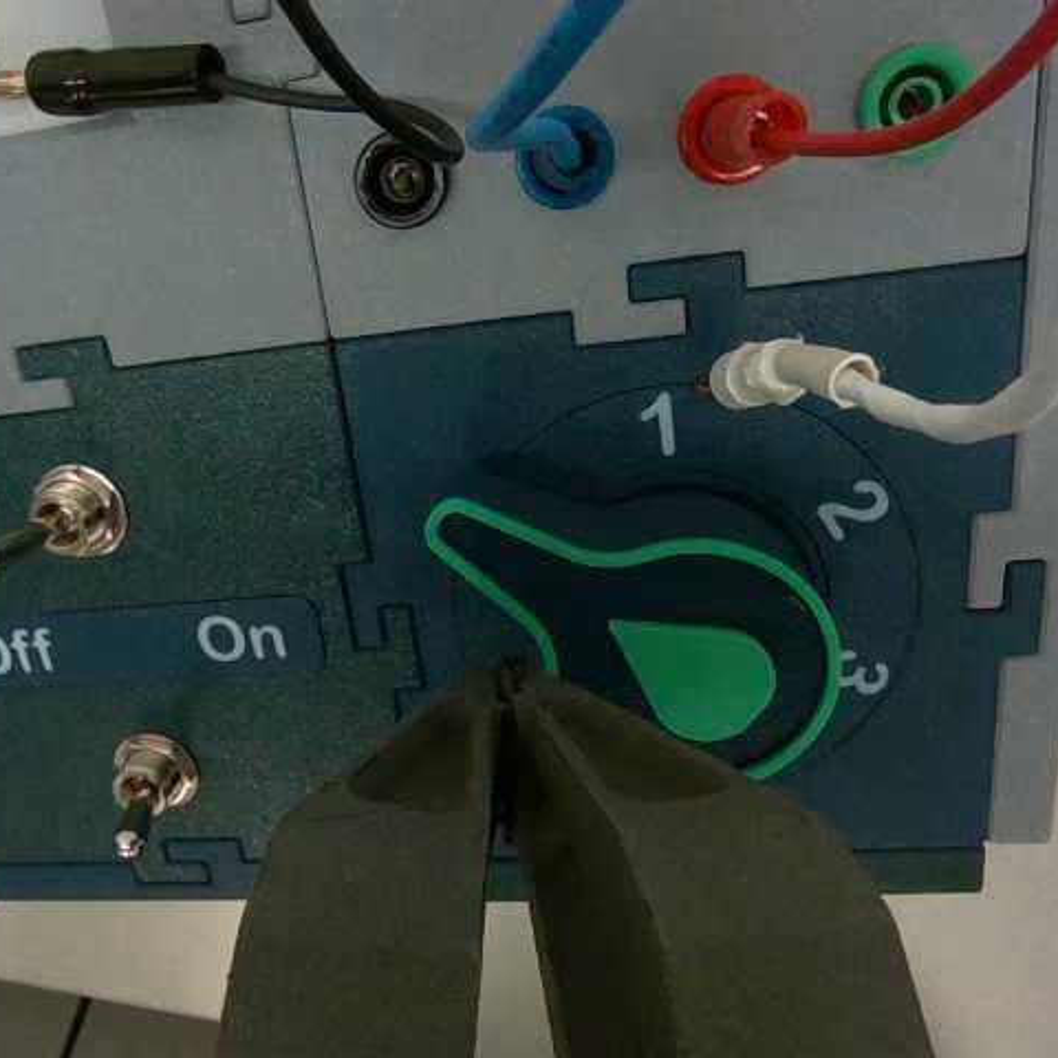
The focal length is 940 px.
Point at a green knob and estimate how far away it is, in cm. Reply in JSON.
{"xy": [695, 682], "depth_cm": 13.4}
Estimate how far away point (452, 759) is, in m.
0.098
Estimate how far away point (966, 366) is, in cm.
13.4
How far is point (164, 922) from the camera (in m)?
0.316
